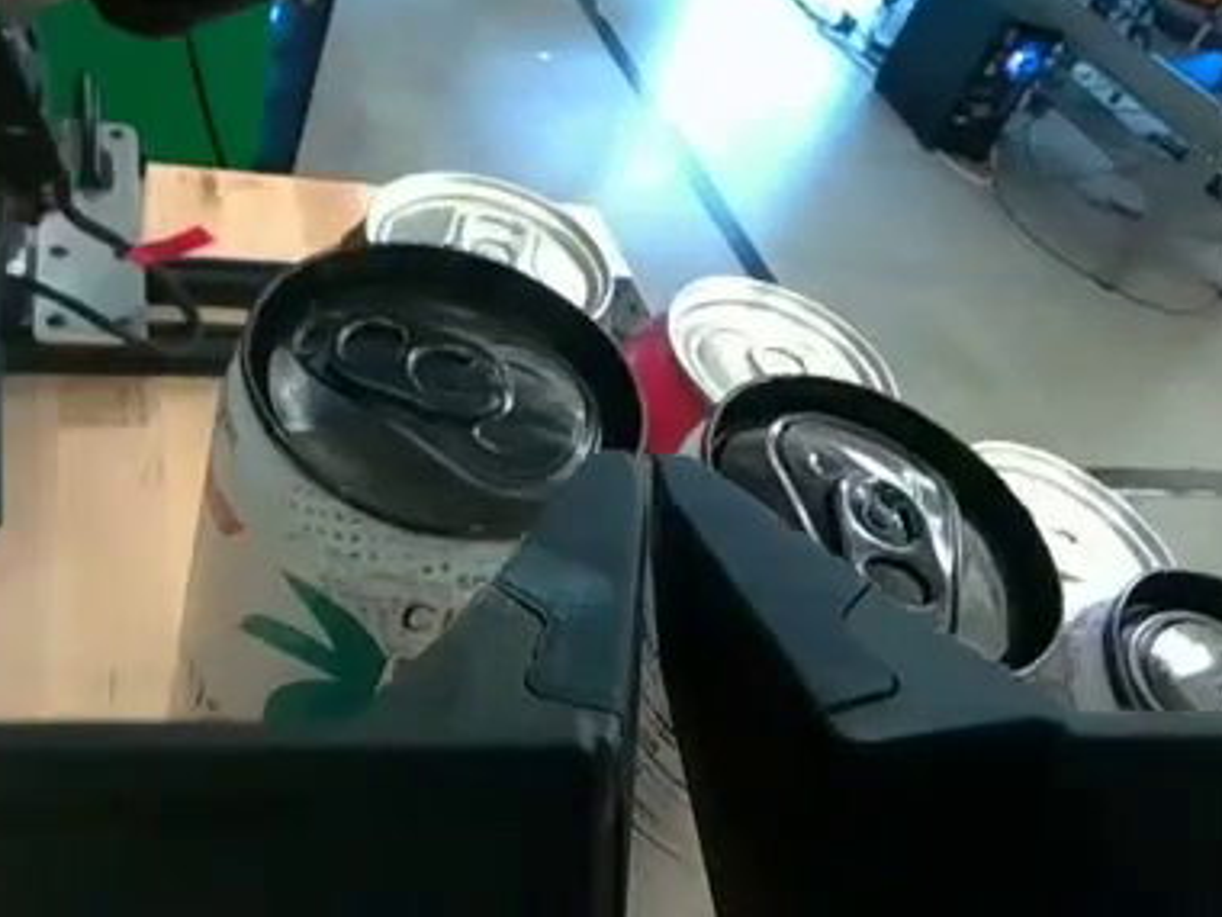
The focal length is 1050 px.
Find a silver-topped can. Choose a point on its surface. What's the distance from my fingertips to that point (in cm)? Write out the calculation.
Where the fingertips would meet: at (670, 506), depth ≈ 10.9 cm
Silver-topped can: at (461, 210), depth ≈ 22.9 cm
Ahead = object depth − fingertip depth = 22.9 − 10.9 = 12.0 cm
Right of the fingertips ≈ -3.4 cm
Down from the fingertips ≈ -4.4 cm
Total distance = √(ahead² + right² + down²) = √(12.0² + (-3.4)² + (-4.4)²) = 13.2 cm
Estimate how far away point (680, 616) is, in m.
0.091
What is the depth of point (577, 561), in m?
0.079
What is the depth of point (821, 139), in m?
3.127
